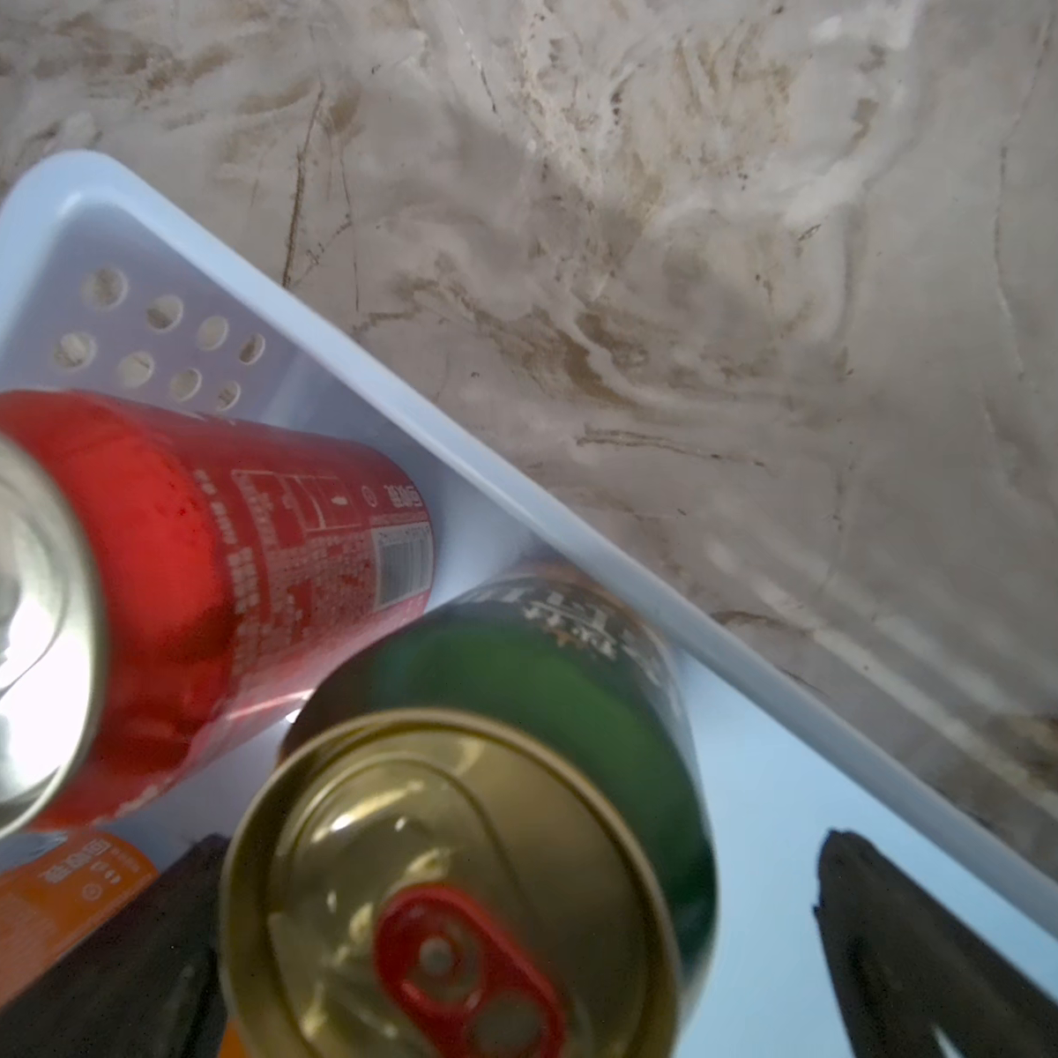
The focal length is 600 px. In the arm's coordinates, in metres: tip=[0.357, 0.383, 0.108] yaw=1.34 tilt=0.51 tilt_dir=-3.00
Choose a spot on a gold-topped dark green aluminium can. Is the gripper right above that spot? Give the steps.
Gold-topped dark green aluminium can: at (468, 901)
Spot straight below the gripper: (538, 865)
Error right in the picture ≈ -0.002 m
Error up in the picture ≈ 0.012 m (measured parallel to the ground, though from here the point appears below the landing spot)
Picture right, in the arm's axes = (cos(yaw), sin(yaw)) = (cos(1.34), sin(1.34)) = (0.229, 0.973)
Picture up, in the arm's axes = (-sin(yaw), cos(yaw)) = (-0.973, 0.229)
Move = error right · picture right + error up · picture up = -0.002 · (0.229, 0.973) + 0.012 · (-0.973, 0.229) = (-0.012, 0.001) m
Target = tip + move = (0.357, 0.383) + (-0.012, 0.001) = (0.345, 0.384) m
Length of the move = √((-0.012)² + 0.001²) = 0.012 m
Lined up (within 0.02 m)? 0.012 < 0.02, so yes
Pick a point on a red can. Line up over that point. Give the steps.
Red can: at (74, 582)
Spot straight below the gripper: (538, 865)
Error right in the picture ≈ -0.054 m
Error up in the picture ≈ 0.044 m
Picture right, in the arm's axes = (cos(yaw), sin(yaw)) = (cos(1.34), sin(1.34)) = (0.229, 0.973)
Picture up, in the arm's axes = (-sin(yaw), cos(yaw)) = (-0.973, 0.229)
Move = error right · picture right + error up · picture up = -0.054 · (0.229, 0.973) + 0.044 · (-0.973, 0.229) = (-0.055, -0.042) m
Target = tip + move = (0.357, 0.383) + (-0.055, -0.042) = (0.302, 0.341) m
Length of the move = √((-0.055)² + (-0.042)²) = 0.069 m
Lined up to begin with (within 0.02 m)? 0.069 ≥ 0.02, so no
